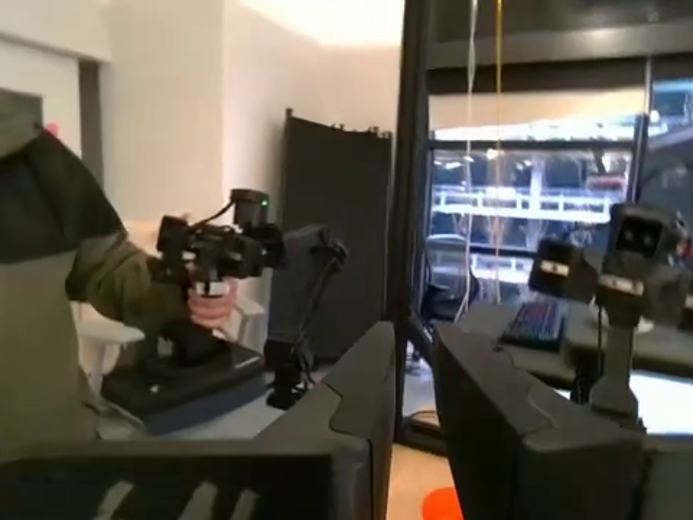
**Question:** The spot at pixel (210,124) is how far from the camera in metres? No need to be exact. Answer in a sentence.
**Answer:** The spot at pixel (210,124) sits 3.0 m from the camera.

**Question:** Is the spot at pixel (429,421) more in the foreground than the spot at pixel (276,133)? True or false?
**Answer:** true

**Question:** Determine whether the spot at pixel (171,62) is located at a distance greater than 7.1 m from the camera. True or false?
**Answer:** false

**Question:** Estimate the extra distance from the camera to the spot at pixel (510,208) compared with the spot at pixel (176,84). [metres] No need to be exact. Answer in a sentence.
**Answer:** Behind the spot at pixel (176,84), at a greater camera distance, sits the spot at pixel (510,208), by 0.6 m.

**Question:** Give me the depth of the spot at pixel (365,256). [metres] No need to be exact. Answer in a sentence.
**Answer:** The spot at pixel (365,256) sits 3.3 m from the camera.

